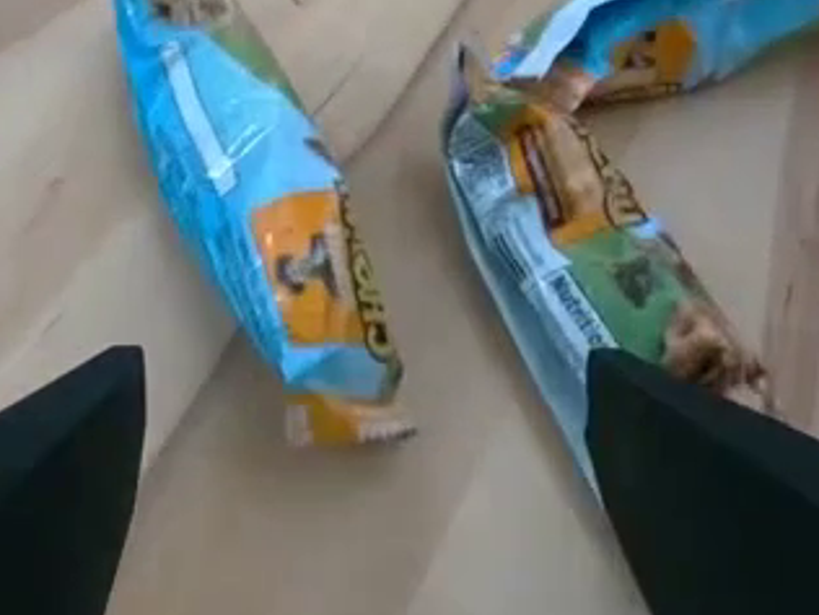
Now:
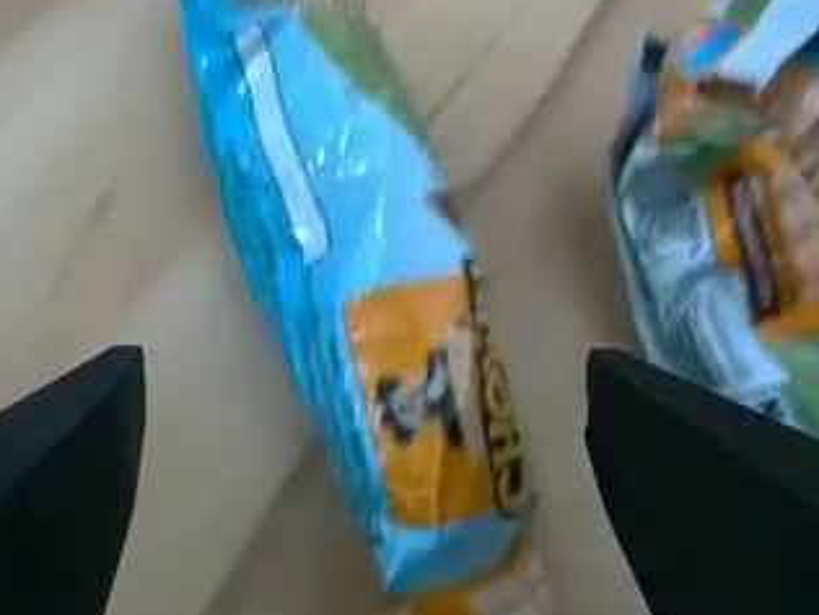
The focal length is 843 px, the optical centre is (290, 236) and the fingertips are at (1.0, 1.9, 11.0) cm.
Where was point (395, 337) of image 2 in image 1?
[288, 229]
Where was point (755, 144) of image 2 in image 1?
[536, 105]
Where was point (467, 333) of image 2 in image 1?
[340, 227]
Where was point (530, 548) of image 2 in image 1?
[394, 390]
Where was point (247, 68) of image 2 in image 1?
[169, 70]
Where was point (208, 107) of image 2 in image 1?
[141, 101]
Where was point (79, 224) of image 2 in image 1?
[37, 200]
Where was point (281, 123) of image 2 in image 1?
[197, 104]
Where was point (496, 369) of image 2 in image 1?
[362, 255]
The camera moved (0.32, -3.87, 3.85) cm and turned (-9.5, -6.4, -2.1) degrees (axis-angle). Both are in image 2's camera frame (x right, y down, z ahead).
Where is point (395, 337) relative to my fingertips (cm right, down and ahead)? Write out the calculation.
Match in image 1: (288, 229)
Lens distortion: small
Corrected for the turn = (288, 229) rotated by (9.5, 6.4, 2.1) degrees = (386, 89)
Disparity in y = 89 - 337 = -248 px
Pixels from centre = 89 - 236 = -147 px
Depth = (focal length * move down - pixels from centre * move ahead) / disparity = (843 * (-3.87) - (-147) * 3.85) / (-248) = (-3262.41 - (-565.95)) / (-248) = -2696.46 / (-248) = 10.9 cm
Right of the camera = (x - centre x) * depth / focal length = (395 - 290) * 10.9 / 843 = 1.4 cm
Down from the camera = (y - centre y) * depth / focal length = (337 - 236) * 10.9 / 843 = 1.3 cm
Offset = (right, down, depth) - fingertips = (1.4, 1.3, 10.9) - (1.0, 1.9, 11.0) = (0.4, -0.6, -0.1) cm
Between the fingers? yes
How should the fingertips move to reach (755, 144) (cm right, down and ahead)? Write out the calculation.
Match in image 1: (536, 105)
Lens distortion: small
Corrected for the turn = (536, 105) rotated by (9.5, 6.4, 2.1) degrees = (663, -40)
Disparity in y = -40 - 144 = -184 px
Pixels from centre = -40 - 236 = -276 px
Depth = (focal length * move down - pixels from centre * move ahead) / disparity = (843 * (-3.87) - (-276) * 3.85) / (-184) = (-3262.41 - (-1062.6)) / (-184) = -2199.81 / (-184) = 12.0 cm
Right of the camera = (x - centre x) * depth / focal length = (755 - 290) * 12.0 / 843 = 6.6 cm
Down from the camera = (y - centre y) * depth / focal length = (144 - 236) * 12.0 / 843 = -1.3 cm
Offset = (right, down, depth) - fingertips = (6.6, -1.3, 12.0) - (1.0, 1.9, 11.0) = (5.6, -3.2, 1.0) cm
Between the fingers? no
